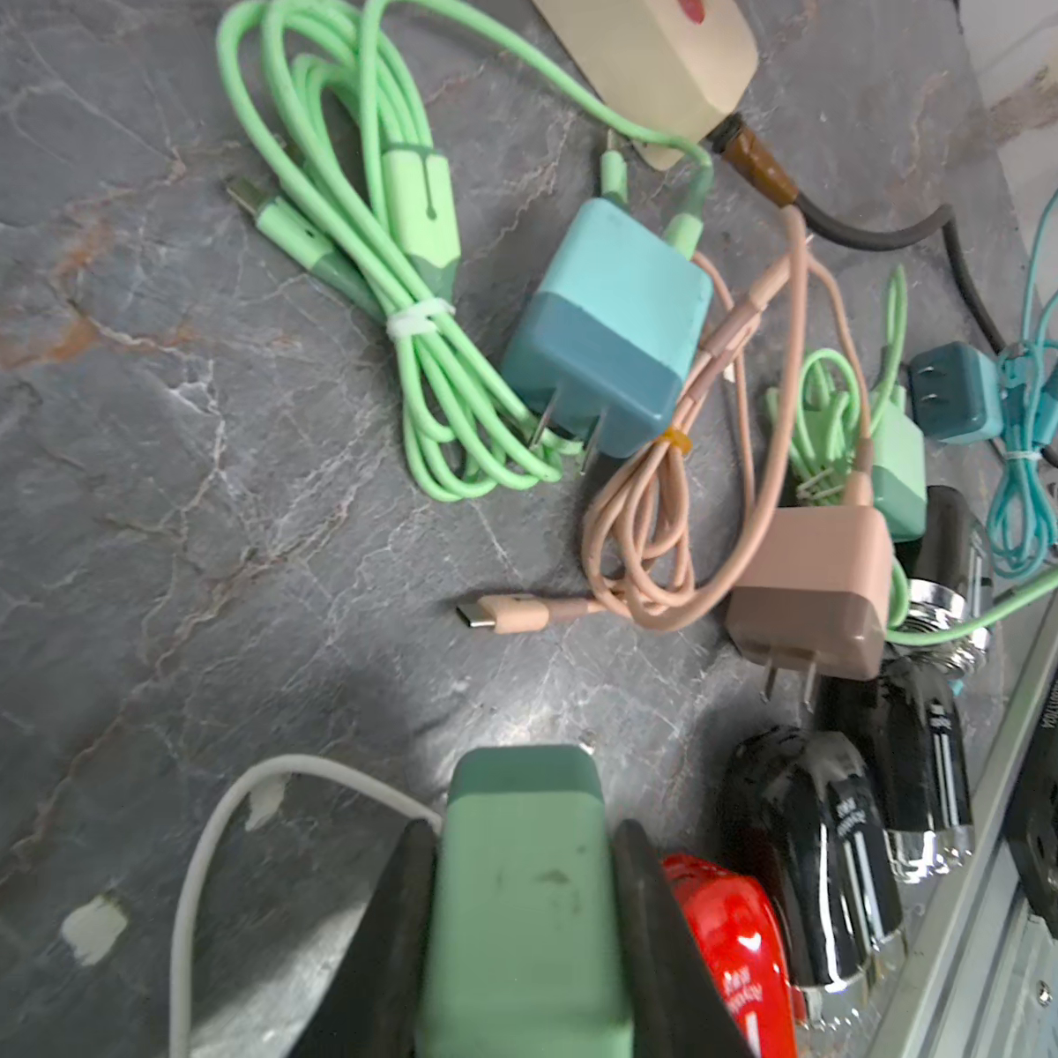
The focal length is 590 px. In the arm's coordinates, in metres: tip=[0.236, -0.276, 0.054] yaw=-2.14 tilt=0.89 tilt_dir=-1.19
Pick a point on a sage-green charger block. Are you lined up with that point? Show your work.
Sage-green charger block: pixel (521, 944)
Going straight down, the gripper lands at: (531, 857)
Gap right in the image ≈ -0.014 m
Gap up in the image ≈ -0.003 m
Image right, in the arm's axes = (cos(yaw), sin(yaw)) = (cos(-2.14), sin(-2.14)) = (-0.539, -0.842)
Image up, in the arm's axes = (-sin(yaw), cos(yaw)) = (0.842, -0.539)
Move = gap right × image right + gap up × image up = -0.014 × (-0.539, -0.842) + (-0.003) × (0.842, -0.539) = (0.005, 0.013) m
Target = tip + move = (0.236, -0.276) + (0.005, 0.013) = (0.241, -0.263) m
Length of the move = √(0.005² + 0.013²) = 0.014 m
Lined up (within 0.02 m)? 0.014 < 0.02, so yes
